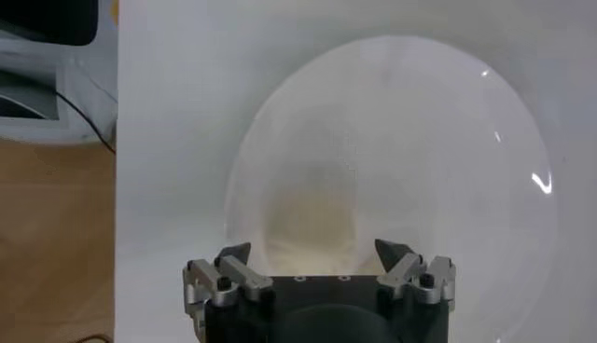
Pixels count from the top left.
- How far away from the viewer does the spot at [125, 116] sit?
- About 24.5 centimeters
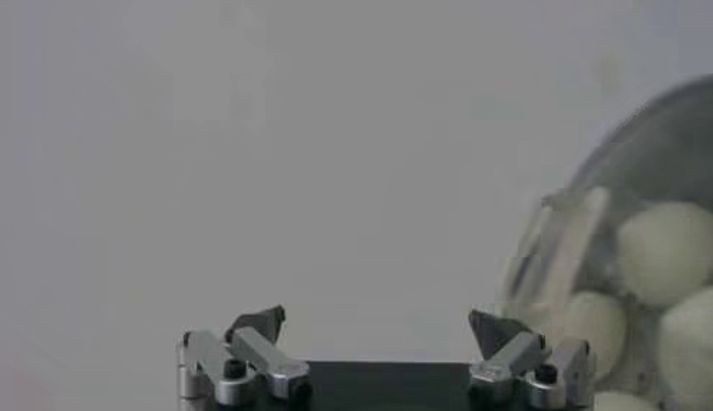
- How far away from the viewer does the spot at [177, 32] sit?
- About 65.4 centimeters
